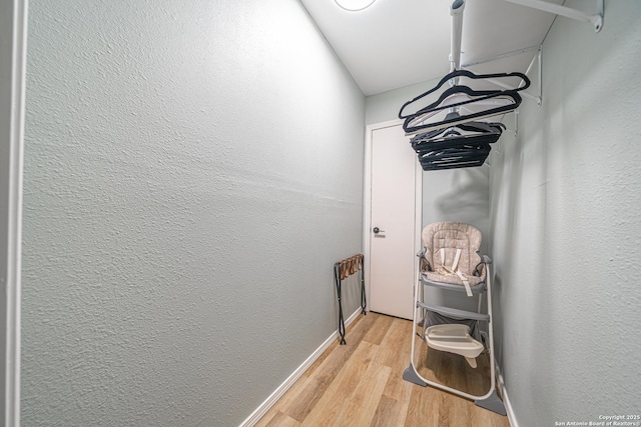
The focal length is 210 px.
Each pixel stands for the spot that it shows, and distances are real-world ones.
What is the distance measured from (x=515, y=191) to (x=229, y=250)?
62.9 inches

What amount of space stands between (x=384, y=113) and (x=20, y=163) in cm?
256

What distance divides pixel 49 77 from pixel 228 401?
4.38 ft

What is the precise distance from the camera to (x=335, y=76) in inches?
73.1

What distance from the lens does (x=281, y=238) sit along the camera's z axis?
4.25ft

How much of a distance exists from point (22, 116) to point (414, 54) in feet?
7.57

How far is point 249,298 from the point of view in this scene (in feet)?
3.58

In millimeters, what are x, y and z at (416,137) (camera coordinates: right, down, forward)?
(637, -507, 1424)

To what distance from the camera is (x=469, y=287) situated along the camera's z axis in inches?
51.8

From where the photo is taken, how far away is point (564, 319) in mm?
748

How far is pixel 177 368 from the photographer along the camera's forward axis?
81cm

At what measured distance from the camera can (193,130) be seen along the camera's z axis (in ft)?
2.77

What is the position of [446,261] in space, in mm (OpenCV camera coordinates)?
(1057, 404, 1797)

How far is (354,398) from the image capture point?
1.31 m

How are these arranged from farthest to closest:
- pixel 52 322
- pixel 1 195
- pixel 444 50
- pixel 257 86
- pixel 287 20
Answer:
pixel 444 50, pixel 287 20, pixel 257 86, pixel 52 322, pixel 1 195

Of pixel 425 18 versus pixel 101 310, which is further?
pixel 425 18

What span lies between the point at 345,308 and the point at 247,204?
151 cm

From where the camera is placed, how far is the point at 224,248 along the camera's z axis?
0.97m

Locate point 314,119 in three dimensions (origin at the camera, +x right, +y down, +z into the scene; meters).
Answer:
(-0.04, -0.70, 1.59)

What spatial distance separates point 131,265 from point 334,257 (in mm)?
1404

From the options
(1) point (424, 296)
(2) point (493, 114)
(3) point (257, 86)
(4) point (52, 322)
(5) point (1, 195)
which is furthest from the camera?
(1) point (424, 296)

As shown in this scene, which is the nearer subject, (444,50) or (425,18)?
(425,18)
